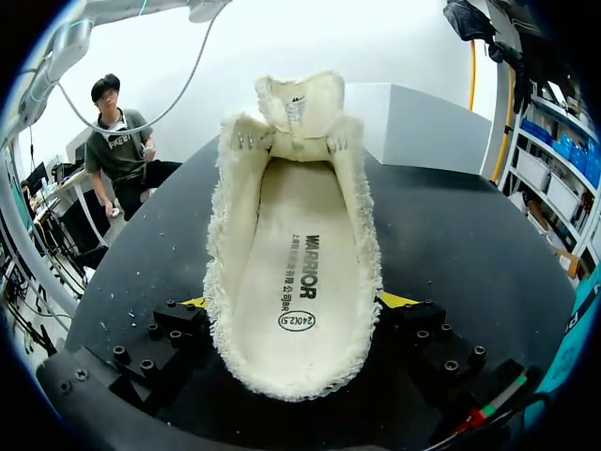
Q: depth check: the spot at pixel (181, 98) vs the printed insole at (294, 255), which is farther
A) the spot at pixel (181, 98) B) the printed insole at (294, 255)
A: A)
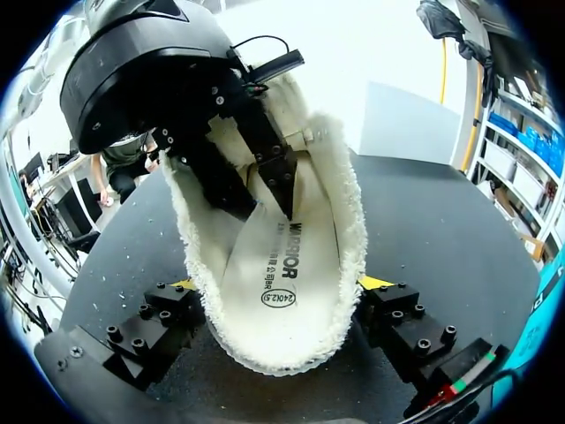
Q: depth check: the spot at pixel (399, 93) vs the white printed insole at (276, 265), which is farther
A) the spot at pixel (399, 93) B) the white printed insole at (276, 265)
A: A)
